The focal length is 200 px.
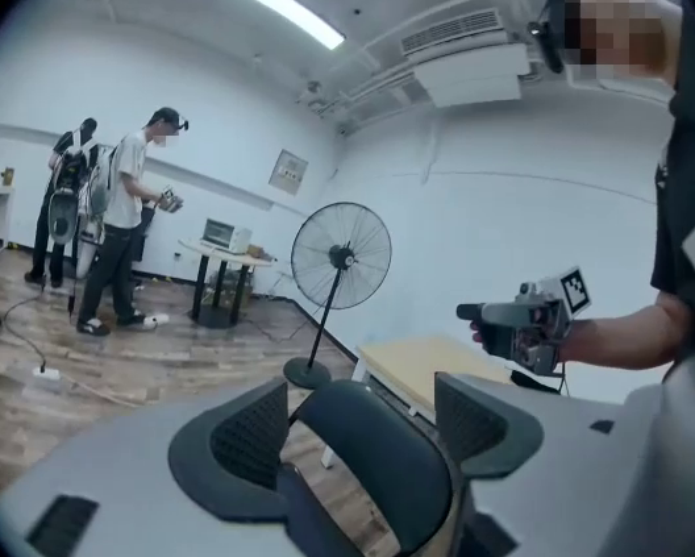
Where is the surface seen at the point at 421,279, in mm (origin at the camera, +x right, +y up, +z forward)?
(684, -10, 1747)

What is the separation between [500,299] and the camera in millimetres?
1216

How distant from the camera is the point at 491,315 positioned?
221 mm

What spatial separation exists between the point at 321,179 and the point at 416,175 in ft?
5.905

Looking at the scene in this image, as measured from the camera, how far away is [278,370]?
159.5cm

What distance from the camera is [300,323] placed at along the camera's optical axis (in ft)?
9.088

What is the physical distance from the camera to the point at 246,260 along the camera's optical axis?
1831mm

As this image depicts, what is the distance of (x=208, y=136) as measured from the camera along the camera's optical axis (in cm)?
203.6

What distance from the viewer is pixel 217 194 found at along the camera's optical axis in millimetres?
2448

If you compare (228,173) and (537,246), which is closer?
(537,246)

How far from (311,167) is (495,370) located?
349.5 cm

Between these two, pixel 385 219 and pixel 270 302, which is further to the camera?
pixel 270 302

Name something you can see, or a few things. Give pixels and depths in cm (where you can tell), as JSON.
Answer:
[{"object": "backrest", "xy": [373, 473]}, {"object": "standing fan", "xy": [340, 258], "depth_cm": 144.7}]

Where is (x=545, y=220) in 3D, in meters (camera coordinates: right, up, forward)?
(1.437, 0.443, 1.028)

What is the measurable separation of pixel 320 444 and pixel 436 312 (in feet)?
4.339

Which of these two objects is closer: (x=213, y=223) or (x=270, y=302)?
(x=213, y=223)

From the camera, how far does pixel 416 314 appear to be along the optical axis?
5.648 ft

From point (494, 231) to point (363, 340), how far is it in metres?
1.665
